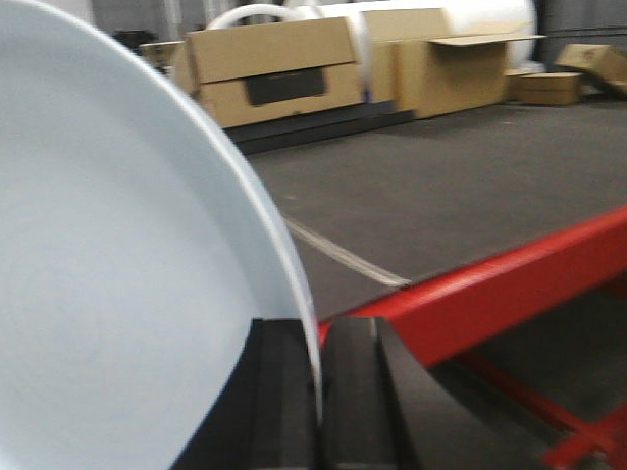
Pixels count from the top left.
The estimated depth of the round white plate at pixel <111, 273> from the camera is 5.6 inches.
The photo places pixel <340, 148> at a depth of 54.2 inches.
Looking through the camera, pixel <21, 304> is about 5.8 inches away.
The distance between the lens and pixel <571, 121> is 65.2 inches.
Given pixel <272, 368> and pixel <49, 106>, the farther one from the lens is pixel <49, 106>.
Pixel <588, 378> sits 96.2 inches from the camera.
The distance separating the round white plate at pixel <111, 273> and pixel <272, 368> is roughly 2.8 inches.
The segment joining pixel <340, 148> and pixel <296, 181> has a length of 13.5 inches.
